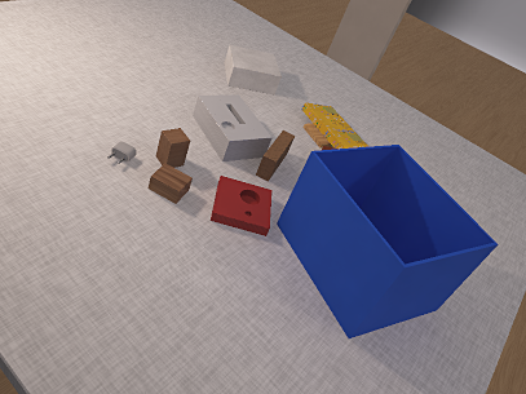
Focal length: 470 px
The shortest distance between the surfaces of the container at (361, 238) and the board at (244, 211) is 1.6 cm.
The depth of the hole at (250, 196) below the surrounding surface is 1.4 cm.
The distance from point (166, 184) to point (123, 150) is 10.3 cm.
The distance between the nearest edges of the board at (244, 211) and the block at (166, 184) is 4.4 cm.
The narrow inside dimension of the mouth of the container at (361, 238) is 16.7 cm.
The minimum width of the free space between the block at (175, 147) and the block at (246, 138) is 7.7 cm.
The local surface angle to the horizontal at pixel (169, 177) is 1 degree.
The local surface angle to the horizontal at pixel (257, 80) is 90 degrees.
